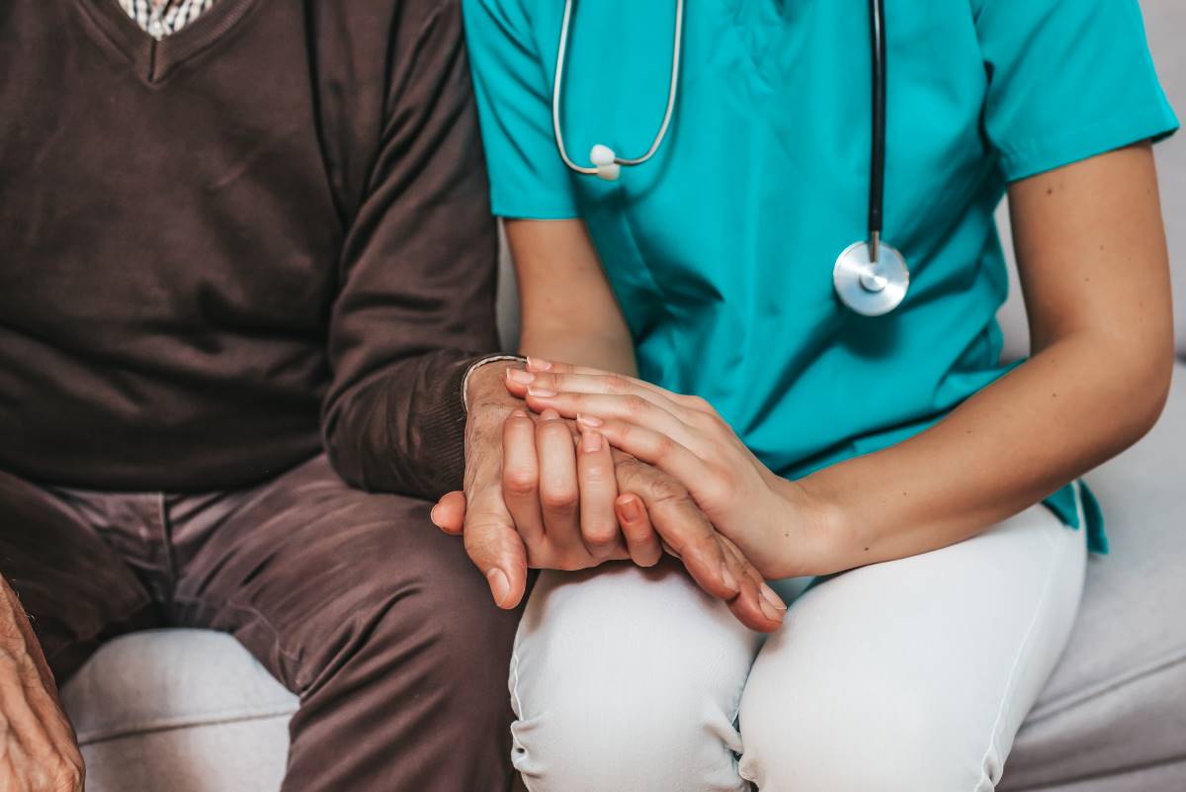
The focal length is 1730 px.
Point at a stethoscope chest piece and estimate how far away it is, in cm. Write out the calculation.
Position in the image: (871, 279)
Endpoints: (835, 267), (905, 291)
Apparent span = √((905 − 835)² + (291 − 267)²) = 74 px
Physical span ≈ 4.5 cm
Distance from the camera = focal length × physical span ÷ apparent span = 1730 × 4.5 ÷ 74 = 105.2 cm
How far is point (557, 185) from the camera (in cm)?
117.5
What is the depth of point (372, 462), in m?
1.172
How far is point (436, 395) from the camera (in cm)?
110.3
